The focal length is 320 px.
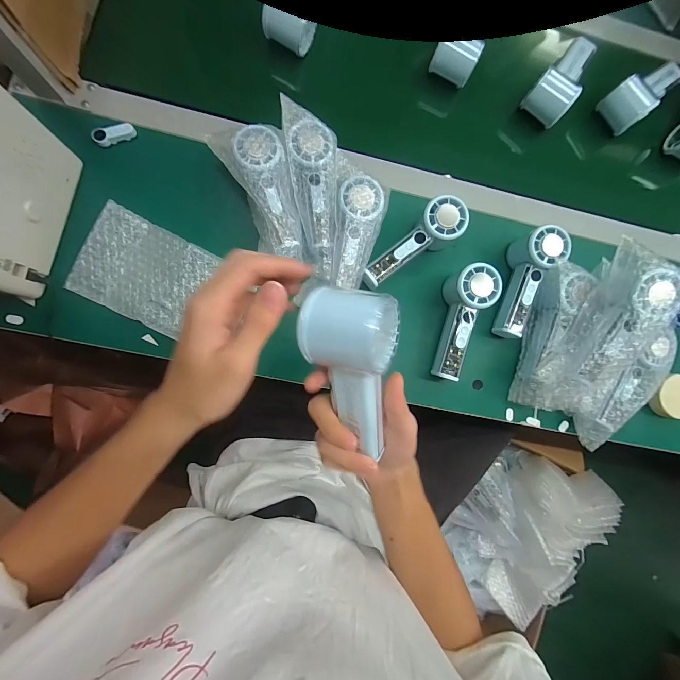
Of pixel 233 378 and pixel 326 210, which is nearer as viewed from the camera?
pixel 233 378

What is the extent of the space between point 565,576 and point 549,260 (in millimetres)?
770

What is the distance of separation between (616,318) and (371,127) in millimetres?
647

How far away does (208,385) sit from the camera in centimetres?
20.7

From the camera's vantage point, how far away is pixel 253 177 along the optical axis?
0.38 metres

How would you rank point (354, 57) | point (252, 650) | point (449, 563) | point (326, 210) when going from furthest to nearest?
1. point (354, 57)
2. point (326, 210)
3. point (449, 563)
4. point (252, 650)

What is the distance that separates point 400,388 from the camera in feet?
0.84

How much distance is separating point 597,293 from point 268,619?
0.49 meters

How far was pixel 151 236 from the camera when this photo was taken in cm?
41.3

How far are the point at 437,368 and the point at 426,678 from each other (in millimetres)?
293

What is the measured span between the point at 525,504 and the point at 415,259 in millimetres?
643

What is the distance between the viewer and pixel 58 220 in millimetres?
394

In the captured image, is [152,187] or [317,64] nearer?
[152,187]

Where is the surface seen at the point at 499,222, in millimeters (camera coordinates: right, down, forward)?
(235, -172, 470)

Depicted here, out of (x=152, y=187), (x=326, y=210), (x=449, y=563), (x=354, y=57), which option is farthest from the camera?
(x=354, y=57)

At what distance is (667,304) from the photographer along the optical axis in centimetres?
35.1

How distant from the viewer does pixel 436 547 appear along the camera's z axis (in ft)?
1.09

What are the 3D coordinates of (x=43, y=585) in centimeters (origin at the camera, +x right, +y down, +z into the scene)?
(-21.4, 17.8, 23.1)

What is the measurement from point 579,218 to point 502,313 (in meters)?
0.24

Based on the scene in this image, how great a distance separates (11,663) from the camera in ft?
0.50

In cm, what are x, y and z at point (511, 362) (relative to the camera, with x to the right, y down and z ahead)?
(25.0, 3.3, 46.6)

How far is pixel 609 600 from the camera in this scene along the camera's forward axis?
1332 mm

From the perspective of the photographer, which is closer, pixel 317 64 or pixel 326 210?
pixel 326 210
